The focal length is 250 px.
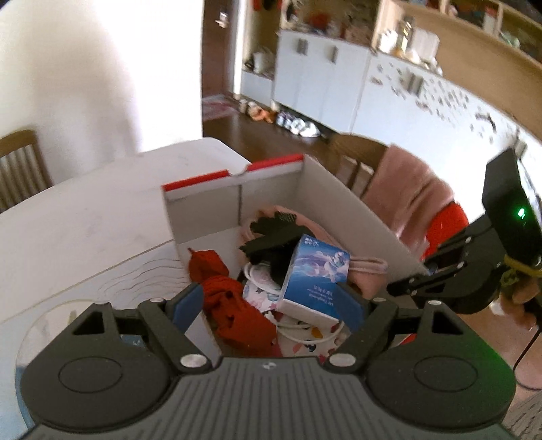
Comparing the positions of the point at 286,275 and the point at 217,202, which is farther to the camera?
the point at 217,202

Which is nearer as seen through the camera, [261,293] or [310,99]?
[261,293]

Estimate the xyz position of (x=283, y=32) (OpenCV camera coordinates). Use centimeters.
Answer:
(14.2, -186.1, 193.1)

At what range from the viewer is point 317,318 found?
19.6cm

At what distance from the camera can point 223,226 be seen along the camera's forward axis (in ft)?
1.242

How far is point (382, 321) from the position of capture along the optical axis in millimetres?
77

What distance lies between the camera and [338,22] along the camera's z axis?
1.755 meters

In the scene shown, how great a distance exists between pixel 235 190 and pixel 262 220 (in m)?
0.056

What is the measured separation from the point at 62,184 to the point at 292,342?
56.5 centimetres

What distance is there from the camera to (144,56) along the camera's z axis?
86.4 centimetres

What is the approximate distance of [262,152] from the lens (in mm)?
2041

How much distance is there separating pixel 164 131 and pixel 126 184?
897mm

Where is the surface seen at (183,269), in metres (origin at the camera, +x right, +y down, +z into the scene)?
(-0.117, 0.063, 0.330)

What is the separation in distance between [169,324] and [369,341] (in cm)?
6.6

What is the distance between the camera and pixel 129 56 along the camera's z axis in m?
0.818

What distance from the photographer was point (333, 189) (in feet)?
1.054

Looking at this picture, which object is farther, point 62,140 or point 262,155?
point 262,155
